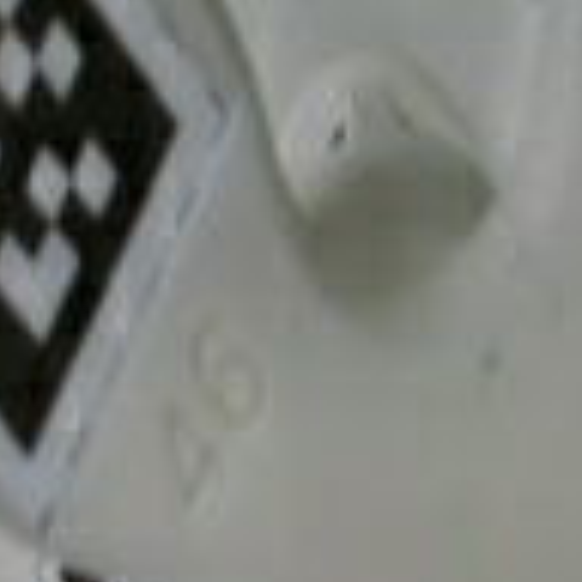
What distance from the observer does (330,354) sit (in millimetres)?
76

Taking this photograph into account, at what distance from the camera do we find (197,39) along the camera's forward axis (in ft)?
0.242

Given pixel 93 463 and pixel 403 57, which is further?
pixel 403 57

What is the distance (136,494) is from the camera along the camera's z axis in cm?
7.8

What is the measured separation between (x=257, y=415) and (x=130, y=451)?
0.010m

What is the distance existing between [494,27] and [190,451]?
0.386 feet

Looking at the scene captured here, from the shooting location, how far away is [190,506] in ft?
0.256

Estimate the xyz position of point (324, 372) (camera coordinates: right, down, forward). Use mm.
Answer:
(3, 4, 77)

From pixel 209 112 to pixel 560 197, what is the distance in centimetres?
2.8

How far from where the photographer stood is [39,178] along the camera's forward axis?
2.95 inches

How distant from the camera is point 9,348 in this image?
0.251ft

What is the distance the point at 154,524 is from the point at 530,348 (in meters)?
0.032

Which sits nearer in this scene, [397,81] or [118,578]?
[118,578]

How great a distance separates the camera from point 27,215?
2.96 inches

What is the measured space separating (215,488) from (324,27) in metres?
0.109

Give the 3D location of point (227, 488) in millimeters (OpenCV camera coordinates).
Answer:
(-5, 9, 78)

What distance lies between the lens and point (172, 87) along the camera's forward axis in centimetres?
7.4

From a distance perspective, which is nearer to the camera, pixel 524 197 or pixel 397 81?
pixel 524 197

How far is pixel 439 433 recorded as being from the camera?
0.077 meters

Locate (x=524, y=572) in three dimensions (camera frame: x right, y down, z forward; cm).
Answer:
(1.9, 1.3, 7.9)
